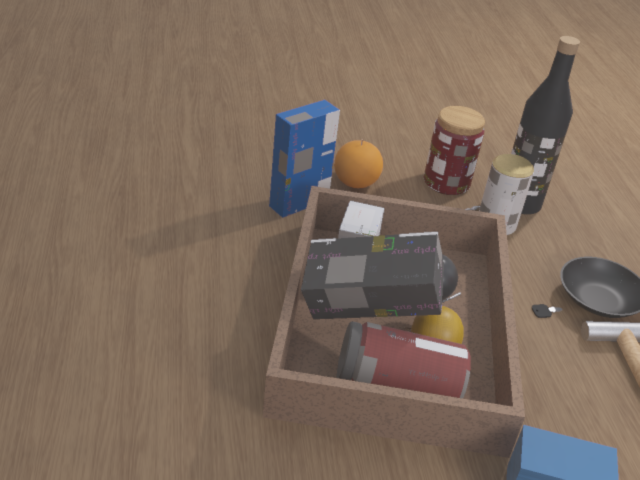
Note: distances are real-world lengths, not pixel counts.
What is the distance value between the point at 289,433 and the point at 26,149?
739mm

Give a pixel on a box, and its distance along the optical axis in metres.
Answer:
(302, 155), 1.243 metres

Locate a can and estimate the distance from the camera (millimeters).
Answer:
[507, 188], 1254 millimeters

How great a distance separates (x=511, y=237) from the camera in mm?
1315

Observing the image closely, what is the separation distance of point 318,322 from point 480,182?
1.607 feet

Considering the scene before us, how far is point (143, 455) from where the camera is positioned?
913 mm

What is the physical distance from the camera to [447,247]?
1.266m

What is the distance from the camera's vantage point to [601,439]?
0.998 meters

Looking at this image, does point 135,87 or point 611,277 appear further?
point 135,87

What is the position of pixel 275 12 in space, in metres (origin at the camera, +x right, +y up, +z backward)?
(-0.108, 0.554, -1.953)

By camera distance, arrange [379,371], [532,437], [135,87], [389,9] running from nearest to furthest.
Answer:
[532,437] < [379,371] < [135,87] < [389,9]

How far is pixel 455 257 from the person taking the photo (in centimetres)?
125.4

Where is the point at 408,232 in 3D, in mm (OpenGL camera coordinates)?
(139, 12, -1258)

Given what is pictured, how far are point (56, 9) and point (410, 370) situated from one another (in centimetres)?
132.9

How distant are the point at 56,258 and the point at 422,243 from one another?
53.4cm

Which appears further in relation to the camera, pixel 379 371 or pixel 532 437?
pixel 379 371

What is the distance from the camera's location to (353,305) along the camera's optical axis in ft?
3.347

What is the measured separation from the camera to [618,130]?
5.400 ft

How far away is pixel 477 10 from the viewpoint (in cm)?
209.4
